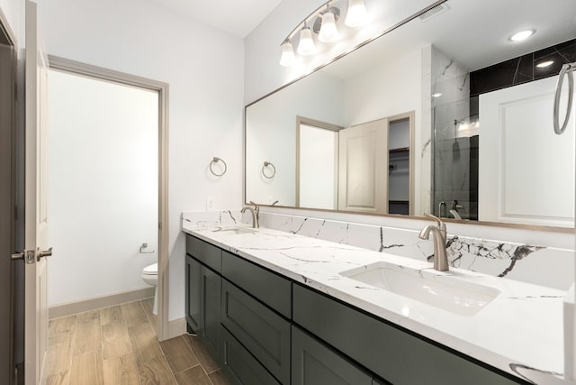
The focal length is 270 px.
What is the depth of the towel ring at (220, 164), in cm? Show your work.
Edges: (217, 156), (218, 177)
Physical size: about 17.0 cm
Size in pixels = sqrt((218 - 217)^2 + (177 - 156)^2) = 21 px
Depth = focal length * physical size / size in pixels = 270 * 17.0 / 21 = 218.6 cm
